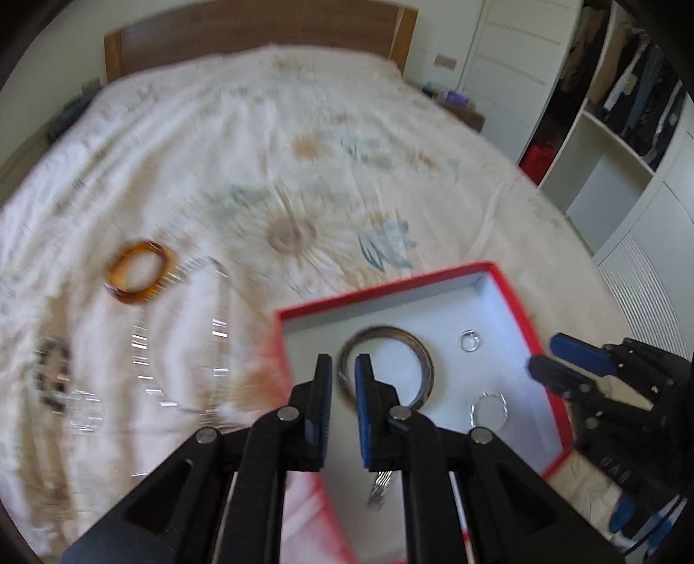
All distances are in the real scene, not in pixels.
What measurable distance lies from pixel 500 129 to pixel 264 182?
1.608 meters

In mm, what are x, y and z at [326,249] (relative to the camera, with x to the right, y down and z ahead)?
(-17, -41, 256)

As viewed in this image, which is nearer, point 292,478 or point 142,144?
point 292,478

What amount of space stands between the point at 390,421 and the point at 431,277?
155 mm

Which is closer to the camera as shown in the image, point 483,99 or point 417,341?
point 417,341

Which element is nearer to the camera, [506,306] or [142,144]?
[506,306]

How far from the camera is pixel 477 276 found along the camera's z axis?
0.236 metres

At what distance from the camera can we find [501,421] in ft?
0.604

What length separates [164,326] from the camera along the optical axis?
195 mm

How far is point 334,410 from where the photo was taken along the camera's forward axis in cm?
18.2

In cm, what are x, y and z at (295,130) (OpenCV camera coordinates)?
(-8.6, -29.0, 41.1)

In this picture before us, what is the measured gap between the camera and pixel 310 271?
241mm

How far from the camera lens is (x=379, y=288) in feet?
0.645

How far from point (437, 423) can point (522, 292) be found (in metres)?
0.193

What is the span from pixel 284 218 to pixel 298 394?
223 mm

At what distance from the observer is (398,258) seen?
262 millimetres

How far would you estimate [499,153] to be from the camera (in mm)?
519
